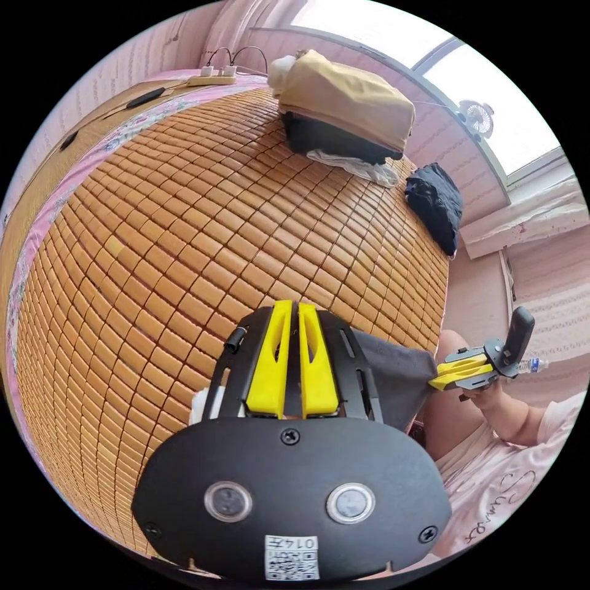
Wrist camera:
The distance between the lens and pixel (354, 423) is 48 mm.
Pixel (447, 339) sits 313 mm from the camera.
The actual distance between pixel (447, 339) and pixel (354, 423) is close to 432 mm.
